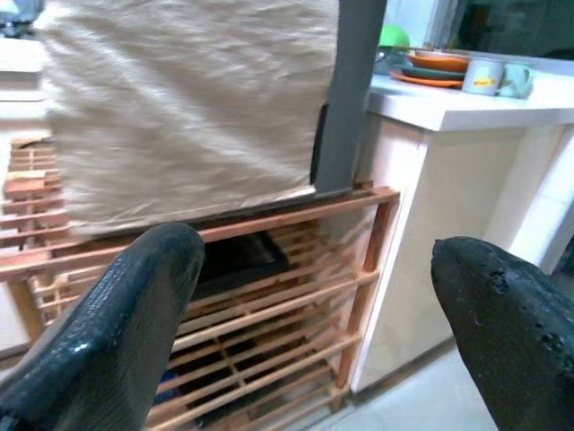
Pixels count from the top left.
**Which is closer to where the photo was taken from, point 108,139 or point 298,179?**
point 108,139

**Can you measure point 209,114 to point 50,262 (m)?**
0.242

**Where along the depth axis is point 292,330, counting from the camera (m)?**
0.851

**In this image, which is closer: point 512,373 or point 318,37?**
point 512,373

